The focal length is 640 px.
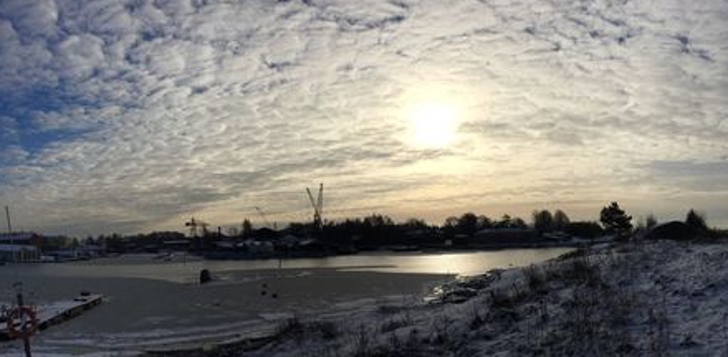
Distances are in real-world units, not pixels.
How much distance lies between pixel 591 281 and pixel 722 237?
2847 cm

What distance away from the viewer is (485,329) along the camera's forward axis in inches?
579

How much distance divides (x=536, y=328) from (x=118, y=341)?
23.6 meters

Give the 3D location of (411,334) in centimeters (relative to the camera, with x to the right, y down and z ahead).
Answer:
(123, 409, 1662)

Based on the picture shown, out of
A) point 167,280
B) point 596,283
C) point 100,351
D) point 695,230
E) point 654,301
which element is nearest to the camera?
point 654,301

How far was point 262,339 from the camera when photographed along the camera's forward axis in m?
27.2

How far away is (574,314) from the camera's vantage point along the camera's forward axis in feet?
46.1

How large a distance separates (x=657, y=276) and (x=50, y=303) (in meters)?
47.1

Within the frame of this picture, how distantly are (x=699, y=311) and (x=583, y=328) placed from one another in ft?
8.69

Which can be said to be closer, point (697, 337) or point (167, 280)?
point (697, 337)

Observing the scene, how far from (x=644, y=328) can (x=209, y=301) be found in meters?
40.0

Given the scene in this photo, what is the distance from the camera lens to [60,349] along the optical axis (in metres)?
29.2

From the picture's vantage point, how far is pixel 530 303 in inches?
709

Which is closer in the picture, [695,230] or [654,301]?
[654,301]

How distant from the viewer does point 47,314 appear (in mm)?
40750

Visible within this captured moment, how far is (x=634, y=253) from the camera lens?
91.5 feet

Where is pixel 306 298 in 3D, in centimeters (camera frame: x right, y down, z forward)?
(-429, 900, 4762)

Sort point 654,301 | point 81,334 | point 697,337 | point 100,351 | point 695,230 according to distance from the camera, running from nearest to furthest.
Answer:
point 697,337, point 654,301, point 100,351, point 81,334, point 695,230

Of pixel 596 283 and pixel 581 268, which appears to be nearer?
pixel 596 283

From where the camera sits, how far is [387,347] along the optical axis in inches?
564

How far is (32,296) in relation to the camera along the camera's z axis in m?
58.3

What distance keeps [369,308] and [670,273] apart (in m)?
21.4

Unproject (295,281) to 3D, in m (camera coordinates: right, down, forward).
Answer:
(-7.21, 10.85, 66.52)
